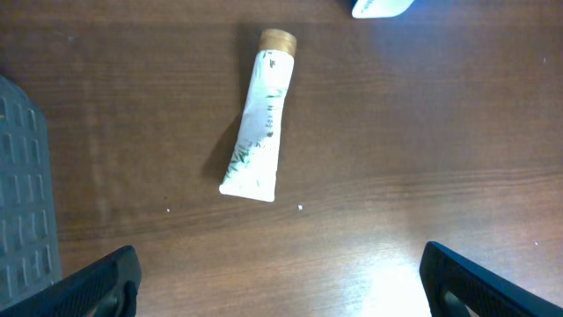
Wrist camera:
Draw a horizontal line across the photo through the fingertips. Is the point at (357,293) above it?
No
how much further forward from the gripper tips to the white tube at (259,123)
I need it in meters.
0.265 m
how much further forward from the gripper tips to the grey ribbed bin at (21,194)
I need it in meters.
0.142 m
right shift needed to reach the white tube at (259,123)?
No
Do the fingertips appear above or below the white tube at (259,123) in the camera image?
Below
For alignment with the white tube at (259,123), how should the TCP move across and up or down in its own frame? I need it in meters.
Left 0.028 m; down 0.044 m
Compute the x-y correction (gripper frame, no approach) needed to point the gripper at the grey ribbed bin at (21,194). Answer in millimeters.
Left 234 mm; down 67 mm
